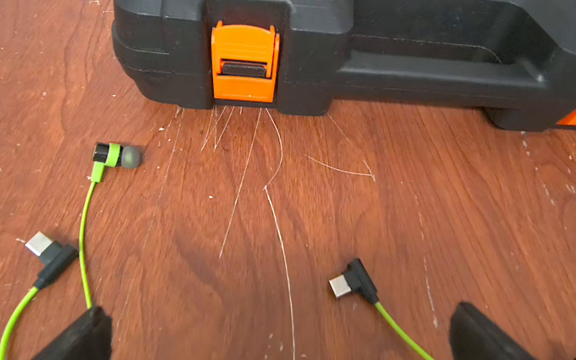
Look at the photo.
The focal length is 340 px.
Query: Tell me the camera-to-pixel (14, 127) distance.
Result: 7.6in.
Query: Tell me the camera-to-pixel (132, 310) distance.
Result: 6.1in.
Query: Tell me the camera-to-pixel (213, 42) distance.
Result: 6.4in.
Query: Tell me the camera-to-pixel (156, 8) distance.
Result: 5.8in.
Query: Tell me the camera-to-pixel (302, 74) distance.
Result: 6.9in.
